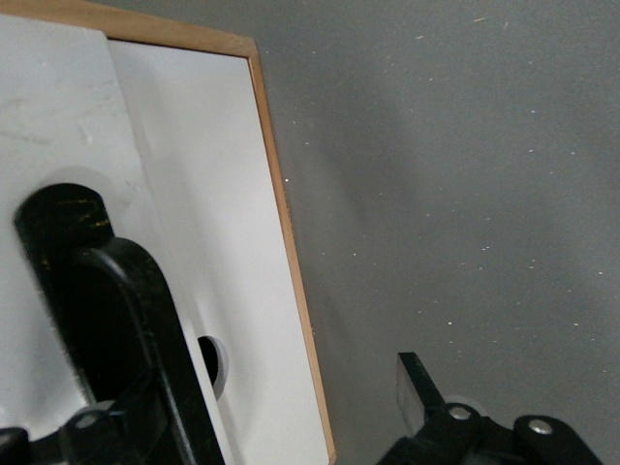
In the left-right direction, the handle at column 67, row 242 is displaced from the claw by 80 millimeters left.
